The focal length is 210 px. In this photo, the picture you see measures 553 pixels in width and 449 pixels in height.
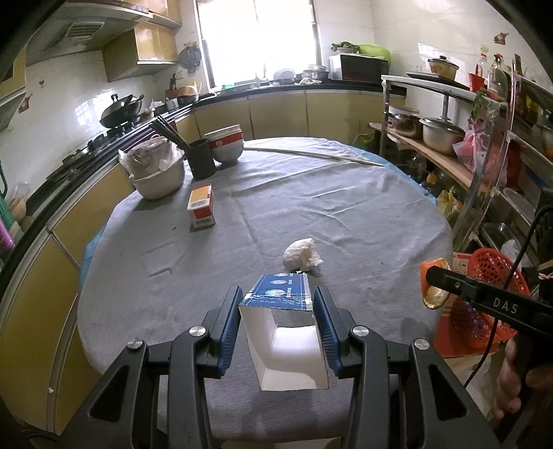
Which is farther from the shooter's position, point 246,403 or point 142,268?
point 142,268

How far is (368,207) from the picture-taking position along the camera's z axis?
1.280 ft

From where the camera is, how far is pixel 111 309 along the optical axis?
0.887 ft

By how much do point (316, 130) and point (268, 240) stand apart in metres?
1.44

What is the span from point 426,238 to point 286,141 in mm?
591

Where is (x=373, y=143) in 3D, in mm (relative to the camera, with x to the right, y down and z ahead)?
(767, -726, 1426)

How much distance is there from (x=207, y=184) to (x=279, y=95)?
120.5cm

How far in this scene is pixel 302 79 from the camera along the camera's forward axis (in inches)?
51.91

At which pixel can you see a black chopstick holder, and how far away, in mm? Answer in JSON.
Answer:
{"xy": [202, 159], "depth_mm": 546}

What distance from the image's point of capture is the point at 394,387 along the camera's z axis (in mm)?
132

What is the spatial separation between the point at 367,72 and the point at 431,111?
658 millimetres

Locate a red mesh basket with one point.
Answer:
[488, 266]

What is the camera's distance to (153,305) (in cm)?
27.8

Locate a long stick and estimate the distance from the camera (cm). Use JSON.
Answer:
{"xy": [311, 153], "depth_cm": 60.9}

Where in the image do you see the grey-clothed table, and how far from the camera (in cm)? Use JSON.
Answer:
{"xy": [328, 214], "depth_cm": 38.7}

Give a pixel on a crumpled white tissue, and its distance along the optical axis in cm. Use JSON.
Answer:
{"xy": [300, 255], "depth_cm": 28.3}

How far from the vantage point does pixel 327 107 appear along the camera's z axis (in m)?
1.36

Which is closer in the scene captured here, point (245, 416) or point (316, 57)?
point (245, 416)

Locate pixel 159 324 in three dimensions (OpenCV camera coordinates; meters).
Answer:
(-0.167, 0.127, 0.253)

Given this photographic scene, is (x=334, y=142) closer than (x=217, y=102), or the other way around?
(x=334, y=142)

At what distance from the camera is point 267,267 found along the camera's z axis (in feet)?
1.03

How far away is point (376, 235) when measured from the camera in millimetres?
334
